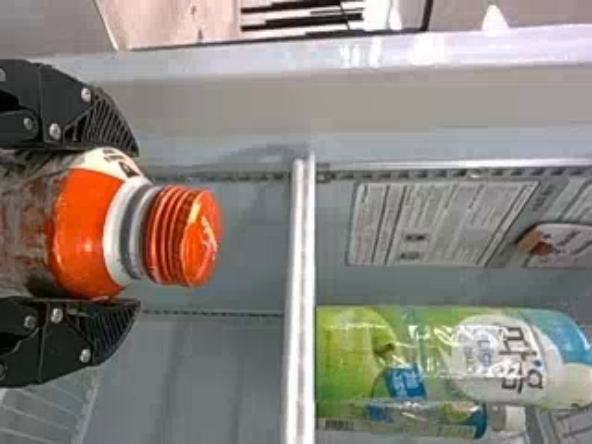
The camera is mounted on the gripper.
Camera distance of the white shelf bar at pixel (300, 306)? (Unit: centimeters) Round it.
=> 22 centimeters.
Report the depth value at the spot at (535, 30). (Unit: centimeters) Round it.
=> 25 centimeters.
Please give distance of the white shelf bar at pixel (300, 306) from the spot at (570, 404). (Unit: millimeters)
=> 146 millimeters.
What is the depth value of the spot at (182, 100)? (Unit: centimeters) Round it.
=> 27 centimeters.
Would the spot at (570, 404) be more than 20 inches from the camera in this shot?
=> No.
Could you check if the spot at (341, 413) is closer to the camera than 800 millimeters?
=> Yes.
